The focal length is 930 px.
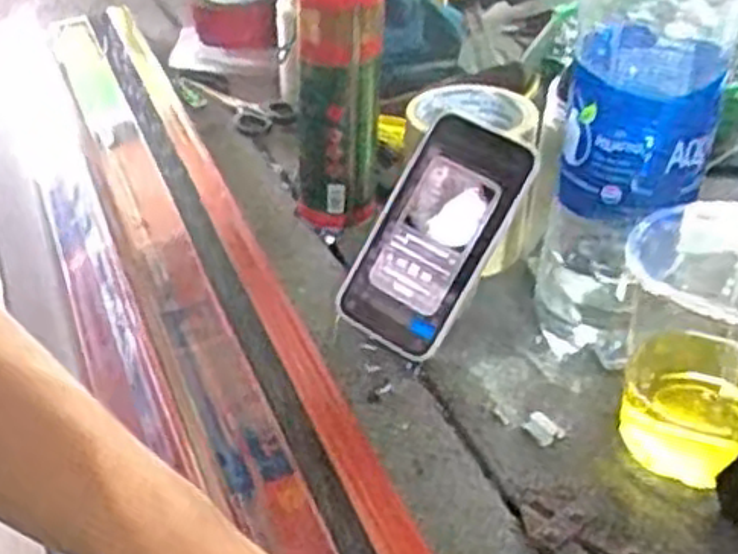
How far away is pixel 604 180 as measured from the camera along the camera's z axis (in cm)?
55.6

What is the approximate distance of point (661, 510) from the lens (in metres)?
0.54

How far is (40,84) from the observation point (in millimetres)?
938

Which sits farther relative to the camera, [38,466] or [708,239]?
[708,239]

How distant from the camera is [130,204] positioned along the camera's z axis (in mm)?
758

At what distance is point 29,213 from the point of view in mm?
753

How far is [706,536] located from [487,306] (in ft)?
0.73

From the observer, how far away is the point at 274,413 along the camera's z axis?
1.875 feet

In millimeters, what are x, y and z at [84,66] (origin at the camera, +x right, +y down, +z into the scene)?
(-308, -229, 987)

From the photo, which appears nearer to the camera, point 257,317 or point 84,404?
point 84,404

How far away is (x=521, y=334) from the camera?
659mm

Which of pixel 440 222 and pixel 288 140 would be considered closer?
pixel 440 222

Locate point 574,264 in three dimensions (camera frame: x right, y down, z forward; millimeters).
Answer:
(133, -8, 632)

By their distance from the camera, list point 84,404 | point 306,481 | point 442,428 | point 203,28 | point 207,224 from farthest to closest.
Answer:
point 203,28 → point 207,224 → point 442,428 → point 306,481 → point 84,404

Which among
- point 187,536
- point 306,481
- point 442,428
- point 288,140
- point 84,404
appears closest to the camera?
point 187,536

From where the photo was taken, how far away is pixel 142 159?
821mm

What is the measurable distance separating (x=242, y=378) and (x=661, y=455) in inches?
10.18

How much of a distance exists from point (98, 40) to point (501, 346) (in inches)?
25.07

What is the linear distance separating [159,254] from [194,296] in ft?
0.21

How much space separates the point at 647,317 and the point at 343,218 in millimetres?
259

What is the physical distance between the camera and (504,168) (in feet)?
2.03

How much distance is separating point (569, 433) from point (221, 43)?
64.0 centimetres

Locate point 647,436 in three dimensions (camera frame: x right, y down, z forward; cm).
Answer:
(16.4, 9.5, 57.7)
